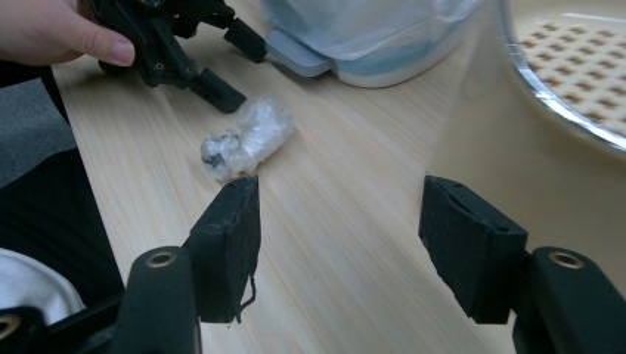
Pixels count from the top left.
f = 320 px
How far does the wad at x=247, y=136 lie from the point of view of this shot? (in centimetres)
22.8 centimetres
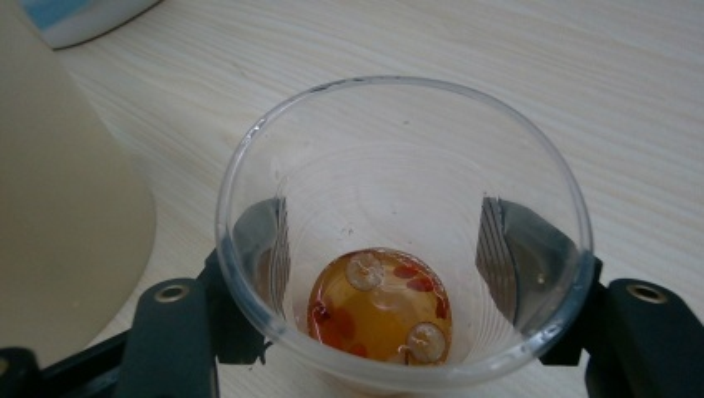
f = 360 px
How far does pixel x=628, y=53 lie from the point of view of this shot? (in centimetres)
26.5 centimetres
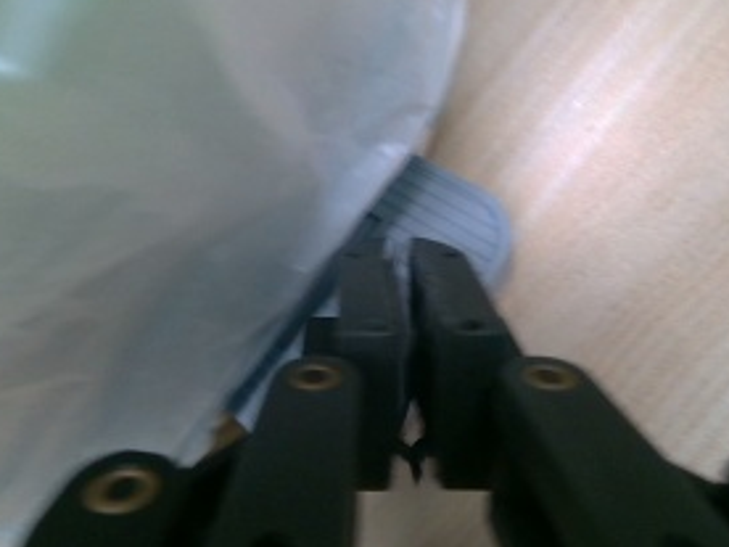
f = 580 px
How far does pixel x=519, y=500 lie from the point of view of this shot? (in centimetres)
6.3 centimetres
